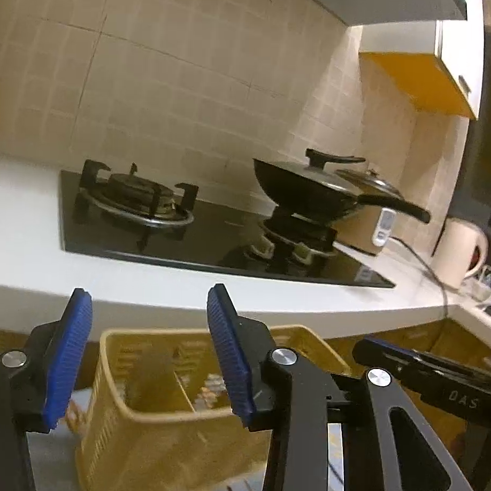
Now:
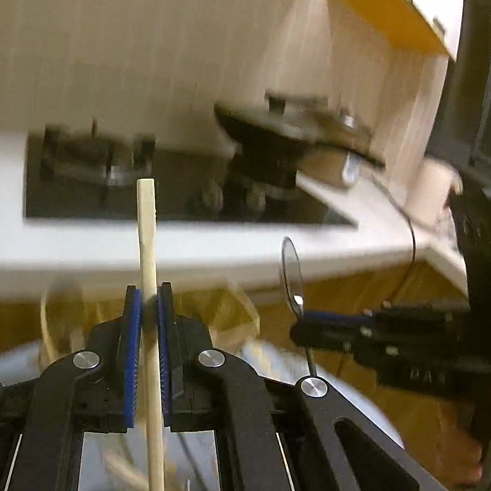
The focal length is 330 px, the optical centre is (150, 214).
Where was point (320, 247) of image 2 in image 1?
[366, 303]
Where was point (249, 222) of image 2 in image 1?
[297, 276]
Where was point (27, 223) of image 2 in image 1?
[63, 254]
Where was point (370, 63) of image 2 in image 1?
[398, 126]
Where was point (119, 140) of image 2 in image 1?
[161, 184]
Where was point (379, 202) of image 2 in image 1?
[406, 265]
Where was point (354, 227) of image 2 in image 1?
[392, 285]
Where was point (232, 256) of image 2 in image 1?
[288, 307]
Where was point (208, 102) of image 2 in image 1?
[247, 159]
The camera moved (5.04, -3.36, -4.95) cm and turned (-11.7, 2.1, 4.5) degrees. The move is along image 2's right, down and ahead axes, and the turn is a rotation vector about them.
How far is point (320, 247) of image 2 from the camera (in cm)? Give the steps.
Match in image 1: (366, 303)
Lens distortion: too large to triangulate
Depth by eye ≈ 53.9 cm
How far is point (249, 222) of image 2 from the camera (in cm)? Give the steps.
Match in image 1: (297, 276)
Lens distortion: too large to triangulate
Depth by eye ≈ 55.5 cm
